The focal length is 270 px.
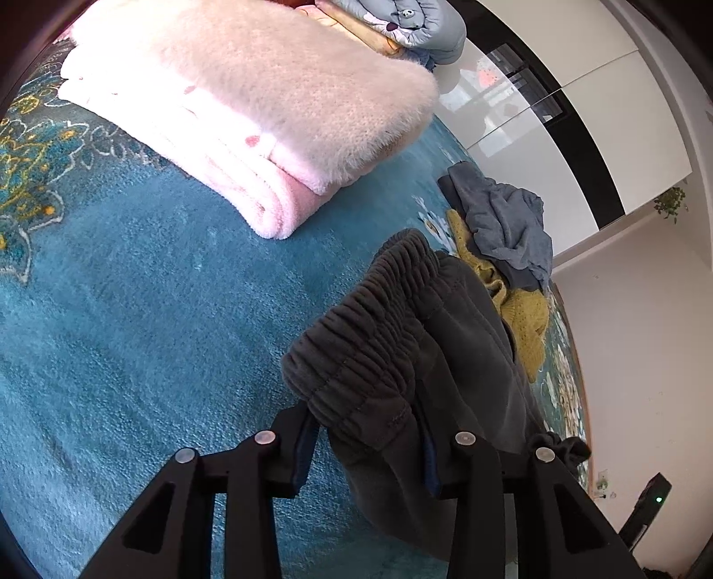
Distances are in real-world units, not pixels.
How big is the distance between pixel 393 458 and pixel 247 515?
6.1cm

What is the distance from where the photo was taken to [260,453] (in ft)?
0.23

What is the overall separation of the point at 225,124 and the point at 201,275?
86 mm

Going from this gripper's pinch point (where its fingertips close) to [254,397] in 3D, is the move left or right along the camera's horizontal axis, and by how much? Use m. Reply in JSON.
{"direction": "left", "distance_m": 0.049}

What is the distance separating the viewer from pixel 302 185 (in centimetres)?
15.0

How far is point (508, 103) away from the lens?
1102mm

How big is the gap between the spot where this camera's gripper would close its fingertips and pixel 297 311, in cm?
5.6

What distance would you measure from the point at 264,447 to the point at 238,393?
4.9 cm

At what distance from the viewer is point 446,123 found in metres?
1.32

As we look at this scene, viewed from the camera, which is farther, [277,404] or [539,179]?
[539,179]

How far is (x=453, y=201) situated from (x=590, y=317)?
2794mm

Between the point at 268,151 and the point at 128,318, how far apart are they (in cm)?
11.4

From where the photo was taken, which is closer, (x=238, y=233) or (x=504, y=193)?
(x=238, y=233)

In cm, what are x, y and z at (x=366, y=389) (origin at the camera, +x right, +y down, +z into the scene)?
(0.2, 2.8, 9.8)

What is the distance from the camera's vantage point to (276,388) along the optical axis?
0.416 ft

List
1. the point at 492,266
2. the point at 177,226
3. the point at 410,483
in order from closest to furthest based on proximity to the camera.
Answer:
the point at 410,483 < the point at 177,226 < the point at 492,266

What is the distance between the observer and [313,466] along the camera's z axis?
120mm

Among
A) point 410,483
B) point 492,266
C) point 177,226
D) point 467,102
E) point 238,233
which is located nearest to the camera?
point 410,483

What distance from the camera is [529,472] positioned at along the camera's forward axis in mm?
61

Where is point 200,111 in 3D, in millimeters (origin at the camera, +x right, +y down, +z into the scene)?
(-91, -116, 105)

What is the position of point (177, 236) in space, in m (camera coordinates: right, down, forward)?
(-0.098, -0.041, 0.119)

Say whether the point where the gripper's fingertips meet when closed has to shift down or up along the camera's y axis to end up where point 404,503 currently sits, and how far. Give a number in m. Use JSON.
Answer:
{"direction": "down", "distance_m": 0.049}

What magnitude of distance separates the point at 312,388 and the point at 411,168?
0.46m

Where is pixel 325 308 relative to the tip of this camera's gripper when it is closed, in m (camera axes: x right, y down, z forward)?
(-0.022, -0.038, 0.042)

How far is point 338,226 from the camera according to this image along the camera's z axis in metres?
0.22

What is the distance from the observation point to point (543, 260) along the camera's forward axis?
41.5cm
